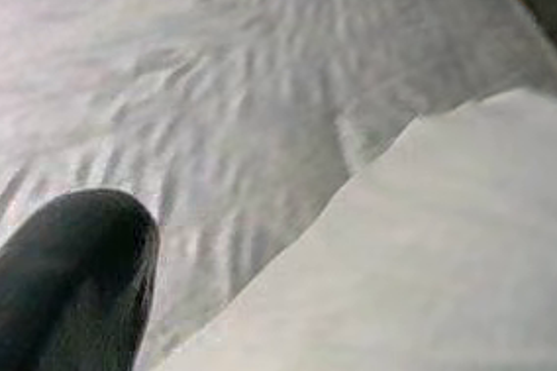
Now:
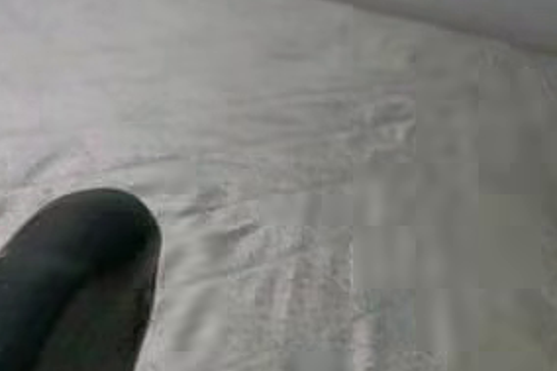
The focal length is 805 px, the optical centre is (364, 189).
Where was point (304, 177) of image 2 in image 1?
[28, 146]
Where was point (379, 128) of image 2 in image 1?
[138, 78]
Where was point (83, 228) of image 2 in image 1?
on the gripper
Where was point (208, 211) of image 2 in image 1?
out of view
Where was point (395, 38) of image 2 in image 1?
out of view
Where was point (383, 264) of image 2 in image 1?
hidden
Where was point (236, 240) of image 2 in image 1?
out of view
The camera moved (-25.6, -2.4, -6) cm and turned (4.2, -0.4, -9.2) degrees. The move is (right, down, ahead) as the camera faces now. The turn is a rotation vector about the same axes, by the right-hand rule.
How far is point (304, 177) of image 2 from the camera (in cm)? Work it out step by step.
Match in image 1: (28, 146)
Lens distortion: small
Corrected for the turn = (28, 146) rotated by (-4.2, 0.4, 9.2) degrees = (42, 152)
Shift in x = 42 − 304 = -262 px
Pixels from centre = 42 − 364 = -322 px
Depth = (focal length × move right − pixels from centre × move ahead) / shift = (805 × (-25.6) − (-322) × (-6)) / (-262) = (-20608 − 1932) / (-262) = -22540 / (-262) = 86.0 cm
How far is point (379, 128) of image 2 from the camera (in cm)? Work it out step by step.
Match in image 1: (138, 78)
Lens distortion: small
Corrected for the turn = (138, 78) rotated by (-4.2, 0.4, 9.2) degrees = (162, 104)
Shift in x = 162 − 379 = -217 px
Pixels from centre = 162 − 364 = -202 px
Depth = (focal length × move right − pixels from centre × move ahead) / shift = (805 × (-25.6) − (-202) × (-6)) / (-217) = (-20608 − 1212) / (-217) = -21820 / (-217) = 100.6 cm
